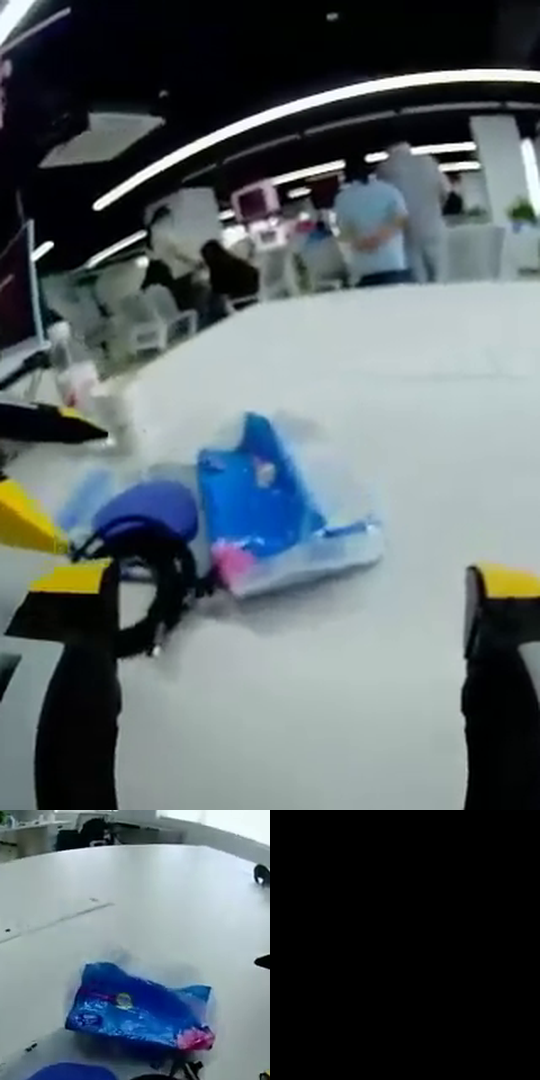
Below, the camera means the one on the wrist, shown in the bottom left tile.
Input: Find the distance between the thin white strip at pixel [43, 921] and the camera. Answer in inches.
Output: Roughly 16.1 in.
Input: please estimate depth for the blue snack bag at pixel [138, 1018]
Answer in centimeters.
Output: That's 20.4 cm.
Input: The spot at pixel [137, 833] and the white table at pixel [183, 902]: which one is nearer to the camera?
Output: Should be the white table at pixel [183, 902].
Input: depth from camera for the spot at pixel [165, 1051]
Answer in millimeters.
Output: That's 196 mm.
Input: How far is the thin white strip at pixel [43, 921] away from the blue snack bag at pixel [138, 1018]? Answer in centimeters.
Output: Roughly 28.8 cm in a straight line.
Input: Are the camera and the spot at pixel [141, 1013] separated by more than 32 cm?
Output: no
